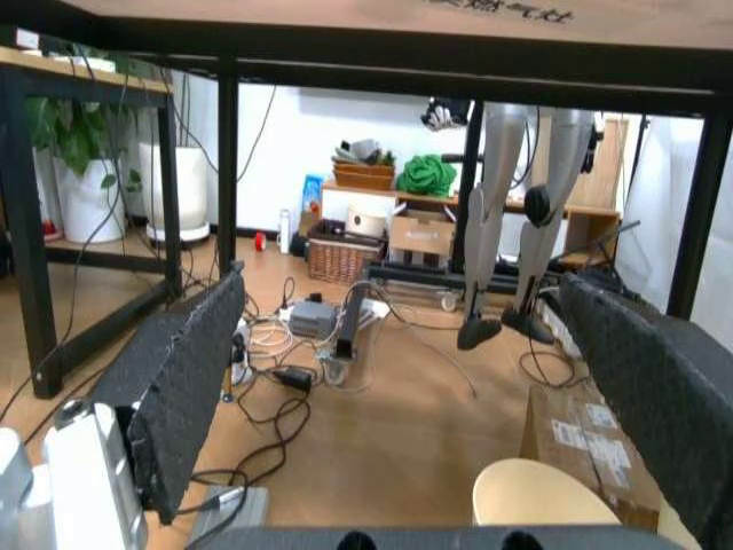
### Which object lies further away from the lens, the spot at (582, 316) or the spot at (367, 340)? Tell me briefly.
It would be the spot at (367, 340).

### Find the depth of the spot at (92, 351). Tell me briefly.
Roughly 1.3 m from the viewpoint.

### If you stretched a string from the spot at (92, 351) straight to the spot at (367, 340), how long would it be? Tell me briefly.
I'd say 1.0 m.

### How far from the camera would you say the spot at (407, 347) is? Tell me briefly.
Close to 1.6 m.

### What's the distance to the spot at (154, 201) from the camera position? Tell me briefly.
That's 2.3 m.

